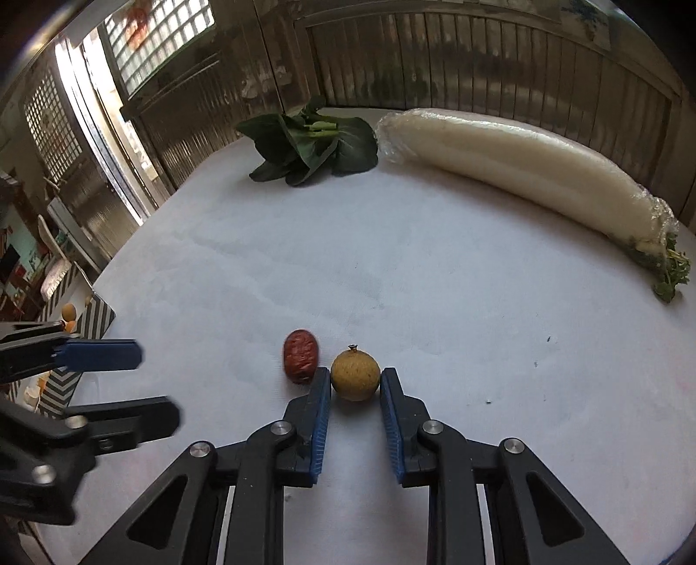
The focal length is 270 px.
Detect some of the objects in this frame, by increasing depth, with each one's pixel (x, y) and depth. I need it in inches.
1. dried red date: [300, 352]; 5.1 in
2. green leafy vegetable: [294, 147]; 9.2 in

